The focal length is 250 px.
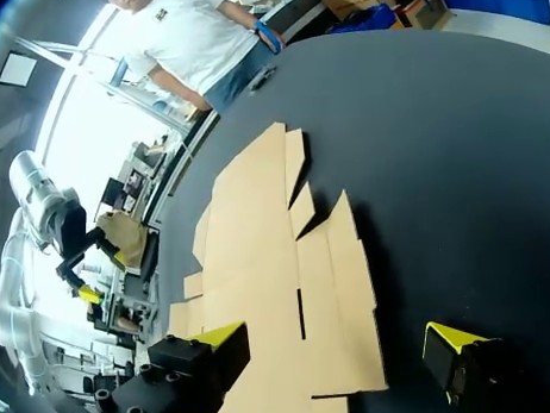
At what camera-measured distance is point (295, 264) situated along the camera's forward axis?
0.22m

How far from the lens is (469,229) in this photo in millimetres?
121

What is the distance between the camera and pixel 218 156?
556 millimetres

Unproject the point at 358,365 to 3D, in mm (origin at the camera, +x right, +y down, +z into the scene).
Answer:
(51, 106, 135)

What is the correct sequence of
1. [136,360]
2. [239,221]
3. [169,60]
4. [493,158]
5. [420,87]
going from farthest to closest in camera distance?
[136,360] → [169,60] → [239,221] → [420,87] → [493,158]

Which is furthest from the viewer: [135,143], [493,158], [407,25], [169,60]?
[135,143]

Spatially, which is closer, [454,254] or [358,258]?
[454,254]

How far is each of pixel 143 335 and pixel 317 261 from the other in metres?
4.03

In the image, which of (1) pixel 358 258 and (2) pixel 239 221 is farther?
(2) pixel 239 221

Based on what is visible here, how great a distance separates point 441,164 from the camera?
0.510ft

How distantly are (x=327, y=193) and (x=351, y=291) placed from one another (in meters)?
0.10

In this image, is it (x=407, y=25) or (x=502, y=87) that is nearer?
(x=502, y=87)

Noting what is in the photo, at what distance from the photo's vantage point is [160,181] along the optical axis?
1403 mm

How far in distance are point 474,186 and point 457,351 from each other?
0.12 metres

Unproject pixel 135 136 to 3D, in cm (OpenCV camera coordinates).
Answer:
(-185.4, -92.3, 280.8)

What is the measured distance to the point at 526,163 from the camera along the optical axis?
3.99 inches

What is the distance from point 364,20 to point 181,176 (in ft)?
5.05

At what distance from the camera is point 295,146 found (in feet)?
1.00

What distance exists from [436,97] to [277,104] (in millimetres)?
303

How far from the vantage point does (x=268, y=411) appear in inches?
6.84

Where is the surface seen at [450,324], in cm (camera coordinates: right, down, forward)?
(9.9, 6.8, 10.6)

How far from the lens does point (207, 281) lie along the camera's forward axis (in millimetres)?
347

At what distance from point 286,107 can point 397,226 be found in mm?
308
